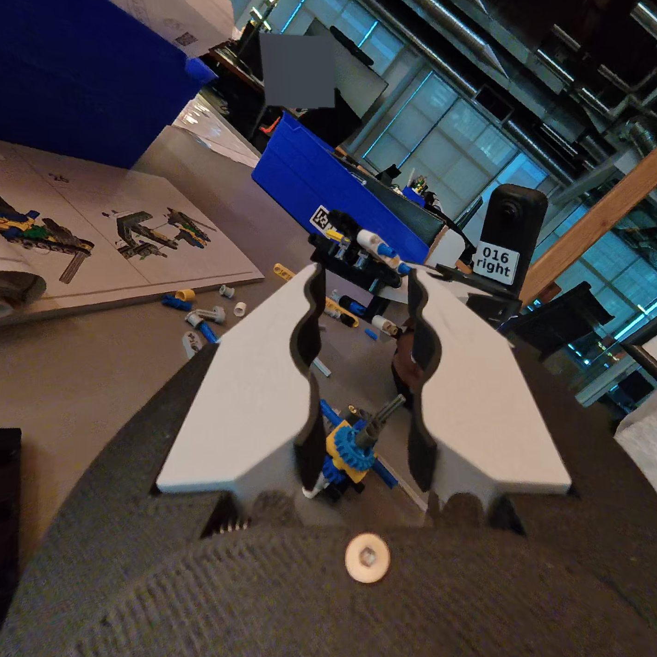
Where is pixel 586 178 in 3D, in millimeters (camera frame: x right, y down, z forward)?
(3190, -1853, 4117)

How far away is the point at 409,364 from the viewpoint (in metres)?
0.299

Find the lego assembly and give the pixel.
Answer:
(359, 249)

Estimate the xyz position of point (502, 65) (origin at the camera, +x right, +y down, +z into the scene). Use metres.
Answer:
(2.137, -3.215, 4.127)

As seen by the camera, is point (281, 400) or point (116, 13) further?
point (116, 13)

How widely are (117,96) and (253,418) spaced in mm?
262

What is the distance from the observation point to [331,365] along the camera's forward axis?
0.296 meters

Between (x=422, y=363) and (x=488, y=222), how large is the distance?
9.45 inches

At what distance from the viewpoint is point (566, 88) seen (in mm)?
3548

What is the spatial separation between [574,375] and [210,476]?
15.581 ft

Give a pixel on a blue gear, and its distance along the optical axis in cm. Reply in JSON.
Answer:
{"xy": [350, 444], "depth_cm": 16.9}

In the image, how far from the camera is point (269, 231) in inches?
16.91

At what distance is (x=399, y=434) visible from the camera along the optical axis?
0.946 feet

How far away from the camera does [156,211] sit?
286 mm

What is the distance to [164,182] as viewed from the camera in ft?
1.089

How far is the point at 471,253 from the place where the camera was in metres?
1.689

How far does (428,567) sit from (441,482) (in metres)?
0.024

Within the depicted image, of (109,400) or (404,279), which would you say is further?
(404,279)
